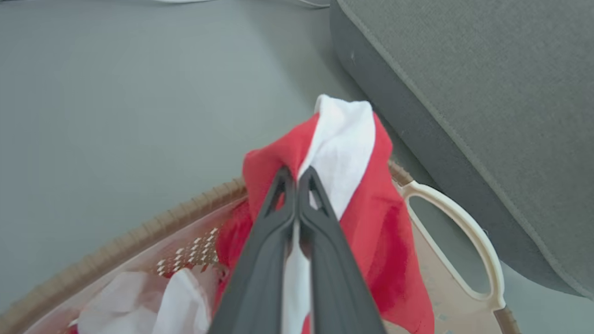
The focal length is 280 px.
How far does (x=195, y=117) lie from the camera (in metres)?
0.281

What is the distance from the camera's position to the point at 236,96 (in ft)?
1.064

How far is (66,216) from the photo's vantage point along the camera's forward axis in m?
0.186

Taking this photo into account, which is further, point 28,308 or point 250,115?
point 250,115

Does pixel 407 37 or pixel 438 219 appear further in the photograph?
pixel 438 219

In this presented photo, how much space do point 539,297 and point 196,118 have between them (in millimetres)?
535

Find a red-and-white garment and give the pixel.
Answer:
(345,150)

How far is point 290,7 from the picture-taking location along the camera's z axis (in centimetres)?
48.4

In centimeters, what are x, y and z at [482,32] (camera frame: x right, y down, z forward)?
(18.3, -13.3, 27.7)

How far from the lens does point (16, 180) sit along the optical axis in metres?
0.178

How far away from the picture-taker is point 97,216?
19.7cm

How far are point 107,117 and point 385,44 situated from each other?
1.000 ft

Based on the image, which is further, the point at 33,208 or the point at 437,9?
the point at 437,9

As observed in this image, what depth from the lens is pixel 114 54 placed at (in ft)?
0.852

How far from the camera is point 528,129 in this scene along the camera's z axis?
0.279m

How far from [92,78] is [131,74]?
0.034 metres

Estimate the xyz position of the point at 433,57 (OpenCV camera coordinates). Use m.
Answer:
(0.149, -0.120, 0.310)

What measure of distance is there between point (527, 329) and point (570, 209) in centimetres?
20.4

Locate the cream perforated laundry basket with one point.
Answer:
[474, 234]
